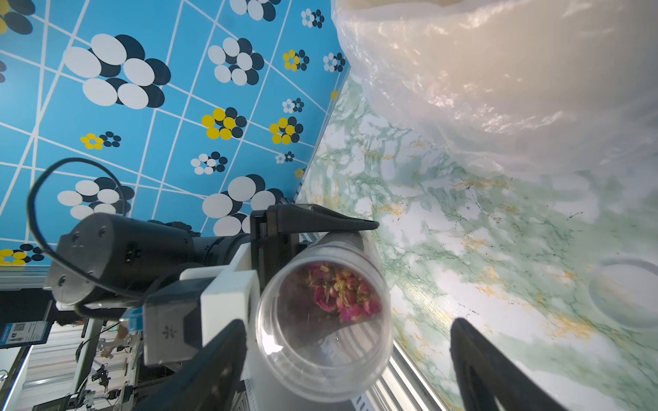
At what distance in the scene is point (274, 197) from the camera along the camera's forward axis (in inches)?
29.61

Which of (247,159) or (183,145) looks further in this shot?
(247,159)

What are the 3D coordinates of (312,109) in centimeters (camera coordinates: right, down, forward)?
(-8.8, -25.7, 68.5)

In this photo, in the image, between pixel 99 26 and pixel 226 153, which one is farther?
pixel 226 153

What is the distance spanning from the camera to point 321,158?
617 mm

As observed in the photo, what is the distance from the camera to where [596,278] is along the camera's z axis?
235 mm

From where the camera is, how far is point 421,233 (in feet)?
1.246

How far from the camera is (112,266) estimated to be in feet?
0.496

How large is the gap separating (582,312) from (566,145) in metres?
0.227

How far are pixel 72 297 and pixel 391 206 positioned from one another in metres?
0.392

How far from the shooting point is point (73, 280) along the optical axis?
0.491ft

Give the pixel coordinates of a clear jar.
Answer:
(319, 330)

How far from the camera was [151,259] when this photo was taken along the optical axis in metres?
0.173

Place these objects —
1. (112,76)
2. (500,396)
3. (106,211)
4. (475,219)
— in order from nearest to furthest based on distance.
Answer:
(500,396) < (475,219) < (112,76) < (106,211)

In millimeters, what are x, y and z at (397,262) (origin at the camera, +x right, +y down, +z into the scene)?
(97, 99, 400)

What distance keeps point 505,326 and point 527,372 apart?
0.044 metres

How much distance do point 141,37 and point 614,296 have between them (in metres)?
0.803

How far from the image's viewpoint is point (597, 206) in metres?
0.244
